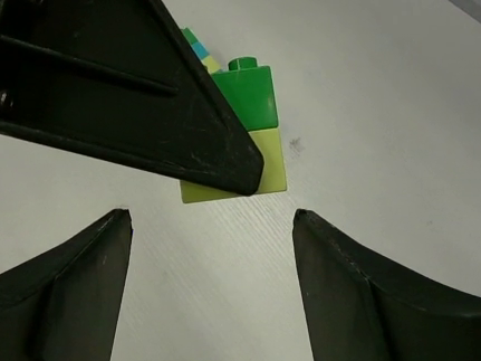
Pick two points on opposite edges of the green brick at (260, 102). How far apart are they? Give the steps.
Actual size ≈ 2.5 cm
Edge pixels: (232, 60), (276, 126)
Size in pixels = √((276 − 232)² + (126 − 60)²) = 79 px
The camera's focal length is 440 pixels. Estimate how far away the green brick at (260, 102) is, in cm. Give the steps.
Distance from the camera = focal length × actual size ÷ size in pixels = 440 × 2.5 ÷ 79 = 13.9 cm
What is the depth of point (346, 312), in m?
0.088
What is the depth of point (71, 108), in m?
0.122
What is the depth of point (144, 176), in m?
0.442
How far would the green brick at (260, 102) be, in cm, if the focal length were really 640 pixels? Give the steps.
Distance from the camera = focal length × actual size ÷ size in pixels = 640 × 2.5 ÷ 79 = 20.3 cm
